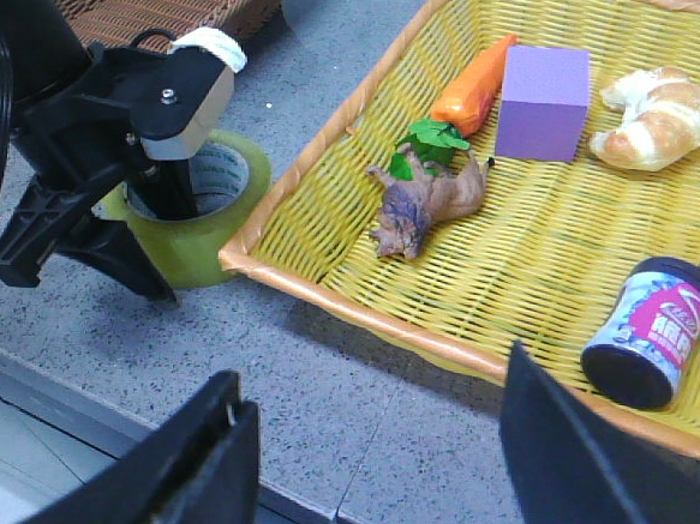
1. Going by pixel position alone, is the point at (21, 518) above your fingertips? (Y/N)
N
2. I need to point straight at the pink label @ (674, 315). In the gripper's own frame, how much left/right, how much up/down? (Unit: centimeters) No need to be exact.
right: 16, down: 7
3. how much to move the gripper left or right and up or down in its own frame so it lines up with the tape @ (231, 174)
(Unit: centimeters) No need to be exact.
left: 10, down: 3
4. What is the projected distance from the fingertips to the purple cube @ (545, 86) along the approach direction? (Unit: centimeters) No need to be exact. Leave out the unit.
34
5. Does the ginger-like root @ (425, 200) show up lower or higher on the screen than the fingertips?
higher
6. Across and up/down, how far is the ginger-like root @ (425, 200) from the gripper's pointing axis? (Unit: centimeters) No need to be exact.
right: 3, down: 4
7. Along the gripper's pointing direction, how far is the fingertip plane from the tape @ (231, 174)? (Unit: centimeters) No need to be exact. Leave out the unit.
33
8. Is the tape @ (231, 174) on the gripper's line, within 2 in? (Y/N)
N
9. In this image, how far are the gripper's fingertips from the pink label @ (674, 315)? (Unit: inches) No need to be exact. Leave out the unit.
10
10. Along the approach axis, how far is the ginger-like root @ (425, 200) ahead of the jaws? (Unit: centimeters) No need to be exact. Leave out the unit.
28
